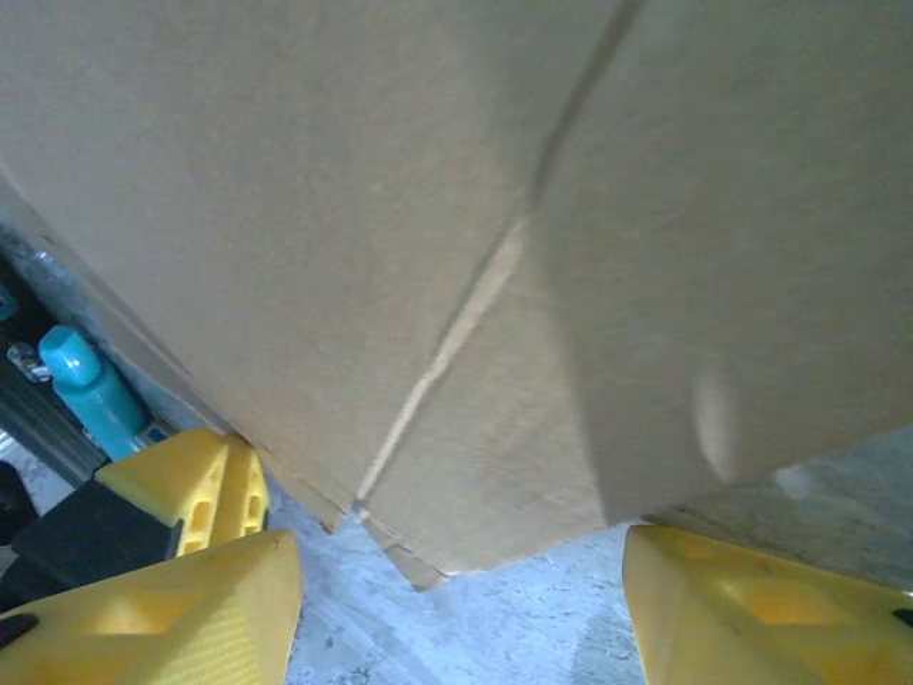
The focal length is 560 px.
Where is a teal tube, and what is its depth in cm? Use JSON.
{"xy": [90, 386], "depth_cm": 32.6}
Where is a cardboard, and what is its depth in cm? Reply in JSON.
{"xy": [524, 274], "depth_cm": 7.3}
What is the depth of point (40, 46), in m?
0.118
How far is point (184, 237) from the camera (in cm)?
13.5
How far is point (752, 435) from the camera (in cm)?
6.7
